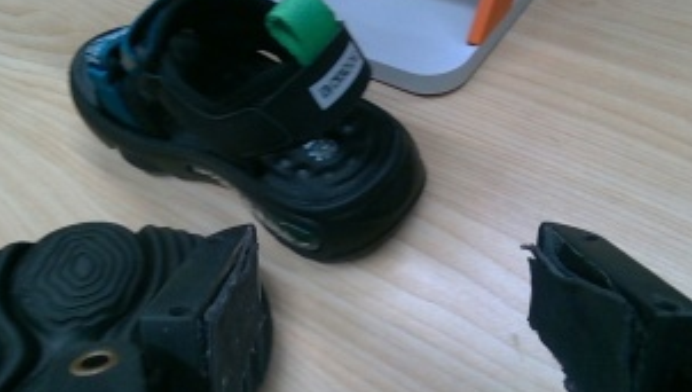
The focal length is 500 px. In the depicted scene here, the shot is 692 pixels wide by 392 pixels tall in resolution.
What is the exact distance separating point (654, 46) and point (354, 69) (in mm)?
177

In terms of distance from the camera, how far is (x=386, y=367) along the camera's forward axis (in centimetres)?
17.9

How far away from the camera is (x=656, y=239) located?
19.1 cm

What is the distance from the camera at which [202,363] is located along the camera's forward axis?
69 mm

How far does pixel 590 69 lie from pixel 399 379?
18.0cm

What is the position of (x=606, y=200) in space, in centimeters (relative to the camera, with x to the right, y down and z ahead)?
(10.8, 0.2, 20.4)

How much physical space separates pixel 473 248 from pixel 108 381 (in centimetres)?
16.2

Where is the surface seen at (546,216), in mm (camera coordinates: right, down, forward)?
(83, 9, 205)

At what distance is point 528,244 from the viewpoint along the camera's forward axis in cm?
19.9

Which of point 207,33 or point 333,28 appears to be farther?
point 207,33

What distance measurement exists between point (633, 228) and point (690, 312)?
5.73 inches

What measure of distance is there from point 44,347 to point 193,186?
100 millimetres

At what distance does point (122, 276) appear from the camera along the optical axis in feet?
0.582

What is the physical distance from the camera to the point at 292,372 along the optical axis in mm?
183

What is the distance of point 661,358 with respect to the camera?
0.222 feet

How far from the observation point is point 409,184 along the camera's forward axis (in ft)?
0.657

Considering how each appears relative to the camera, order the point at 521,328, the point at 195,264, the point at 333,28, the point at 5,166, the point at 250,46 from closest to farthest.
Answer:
the point at 195,264 → the point at 333,28 → the point at 521,328 → the point at 250,46 → the point at 5,166

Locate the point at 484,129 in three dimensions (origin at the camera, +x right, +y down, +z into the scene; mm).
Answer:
(66, -31, 237)

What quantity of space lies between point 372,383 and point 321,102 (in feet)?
0.330

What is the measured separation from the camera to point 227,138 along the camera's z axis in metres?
0.184

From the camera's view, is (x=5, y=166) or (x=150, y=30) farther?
(x=5, y=166)

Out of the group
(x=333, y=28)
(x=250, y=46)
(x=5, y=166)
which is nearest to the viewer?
(x=333, y=28)

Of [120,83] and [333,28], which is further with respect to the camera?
[120,83]
